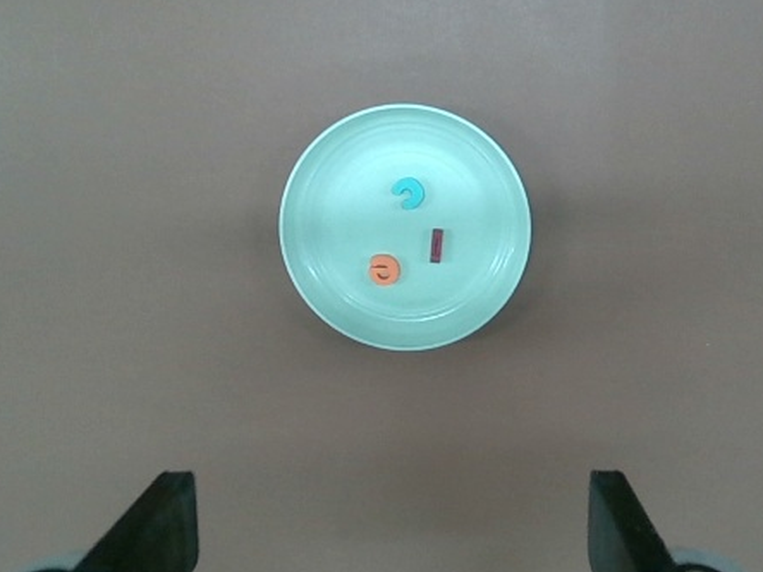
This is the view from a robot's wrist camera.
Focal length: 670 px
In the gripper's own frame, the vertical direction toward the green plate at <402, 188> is up.
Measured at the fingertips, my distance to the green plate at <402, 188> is 15.1 inches.
